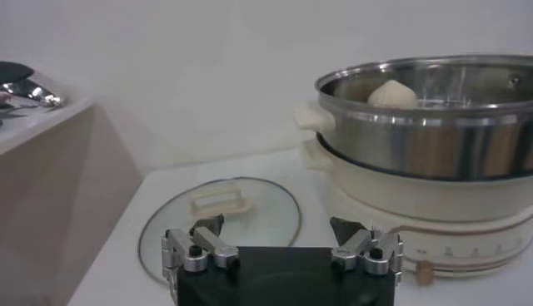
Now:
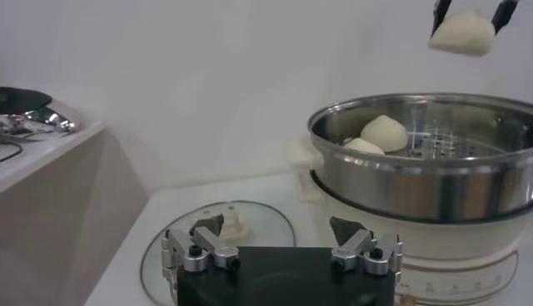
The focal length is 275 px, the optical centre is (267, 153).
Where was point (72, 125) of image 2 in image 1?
[57, 99]
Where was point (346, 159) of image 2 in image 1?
[359, 116]
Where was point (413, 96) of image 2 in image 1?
[424, 61]
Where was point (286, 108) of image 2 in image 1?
[285, 81]
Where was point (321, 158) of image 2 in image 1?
[332, 119]
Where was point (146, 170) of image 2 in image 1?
[140, 149]
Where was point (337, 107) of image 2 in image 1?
[345, 72]
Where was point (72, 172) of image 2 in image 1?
[60, 153]
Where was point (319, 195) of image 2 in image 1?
[328, 161]
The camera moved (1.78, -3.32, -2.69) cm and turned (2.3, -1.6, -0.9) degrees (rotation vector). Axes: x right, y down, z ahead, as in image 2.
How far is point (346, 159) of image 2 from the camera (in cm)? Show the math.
Same point in image 1: (359, 116)
Lens distortion: small
With the camera's turn undone = (359, 116) rotated by (-2.3, 1.6, 0.9) degrees = (368, 128)
Shift in y = 128 - 159 = -31 px
Pixels from centre = 128 - 153 = -25 px
Depth = (focal length × move down - pixels from centre × move ahead) / shift = (275 × (-3.32) - (-25) × (-2.69)) / (-31) = (-913 - 67.25) / (-31) = -980.25 / (-31) = 31.6 cm
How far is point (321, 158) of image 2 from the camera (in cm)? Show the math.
Same point in image 1: (332, 119)
Lens distortion: small
With the camera's turn undone = (332, 119) rotated by (-2.3, 1.6, 0.9) degrees = (340, 131)
Shift in y = 131 - 158 = -27 px
Pixels from centre = 131 - 153 = -22 px
Depth = (focal length × move down - pixels from centre × move ahead) / shift = (275 × (-3.32) - (-22) × (-2.69)) / (-27) = (-913 - 59.18) / (-27) = -972.18 / (-27) = 36.0 cm
